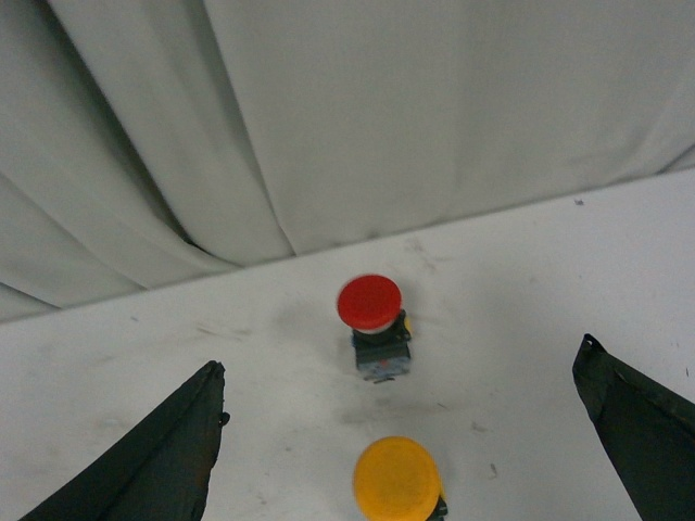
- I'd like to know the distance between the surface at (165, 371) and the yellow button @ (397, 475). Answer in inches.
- approx. 8.5 in
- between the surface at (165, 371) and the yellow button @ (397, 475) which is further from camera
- the surface at (165, 371)
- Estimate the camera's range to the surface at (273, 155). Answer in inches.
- approx. 10.7 in
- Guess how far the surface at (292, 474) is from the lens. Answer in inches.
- approx. 10.5 in
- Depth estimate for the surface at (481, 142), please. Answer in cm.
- approx. 29.7 cm
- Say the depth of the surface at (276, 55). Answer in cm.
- approx. 22.1 cm
